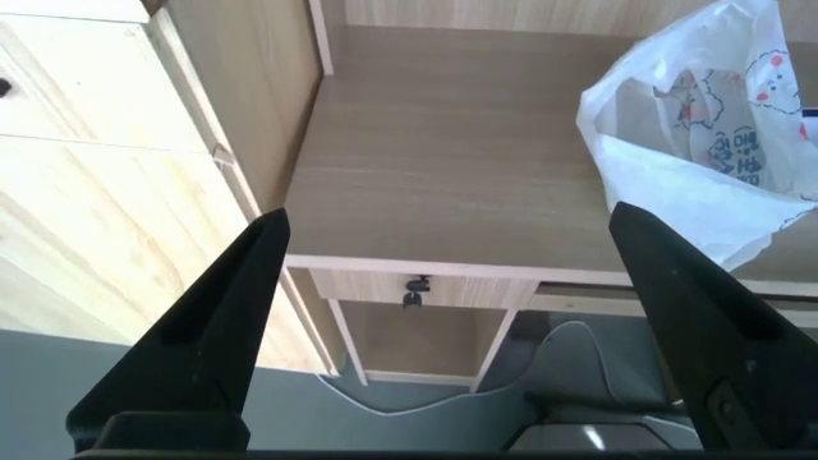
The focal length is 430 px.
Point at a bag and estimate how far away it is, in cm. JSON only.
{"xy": [703, 120], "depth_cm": 57.3}
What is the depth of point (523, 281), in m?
0.530
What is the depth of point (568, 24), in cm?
71.6
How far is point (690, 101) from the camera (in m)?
0.589
